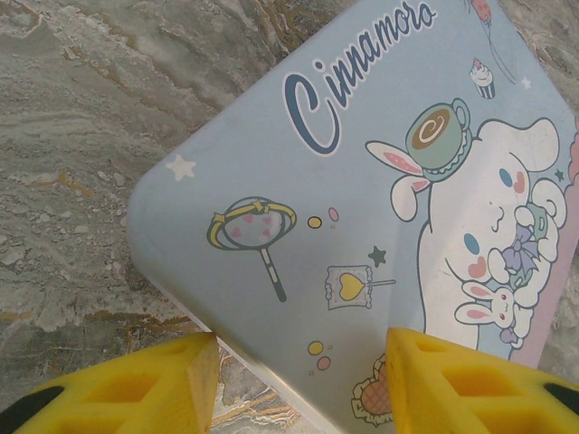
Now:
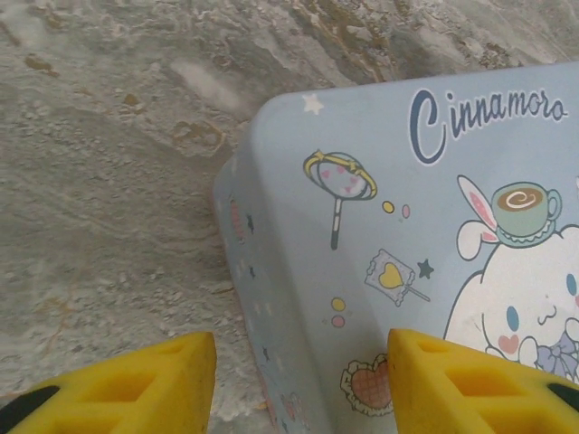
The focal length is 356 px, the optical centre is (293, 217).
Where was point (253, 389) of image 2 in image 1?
[85, 295]
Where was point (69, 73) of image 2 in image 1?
out of view
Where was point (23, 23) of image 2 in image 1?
out of view
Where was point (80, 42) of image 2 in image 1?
out of view
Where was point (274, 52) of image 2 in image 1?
out of view
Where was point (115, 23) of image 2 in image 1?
out of view
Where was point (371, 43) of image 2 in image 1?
out of view
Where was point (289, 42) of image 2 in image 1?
out of view
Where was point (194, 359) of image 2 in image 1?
on the gripper
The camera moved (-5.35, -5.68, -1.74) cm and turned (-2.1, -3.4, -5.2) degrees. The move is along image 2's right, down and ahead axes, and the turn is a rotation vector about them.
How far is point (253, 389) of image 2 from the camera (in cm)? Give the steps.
Same point in image 1: (85, 295)
Lens distortion: small
Without the rotation = (85, 295) rotated by (2.1, 3.4, 5.2) degrees = (108, 262)
Disparity in x = 108 - 253 = -145 px
Pixels from centre = 108 - 293 = -185 px
Depth = (focal length * move right - pixels from centre * move ahead) / disparity = (356 * (-5.35) - (-185) * (-1.74)) / (-145) = (-1904.6 - 321.9) / (-145) = -2226.5 / (-145) = 15.4 cm
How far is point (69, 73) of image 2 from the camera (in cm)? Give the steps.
Same point in image 1: out of view, so can't triangulate
Depth by eye ~ 13.9 cm
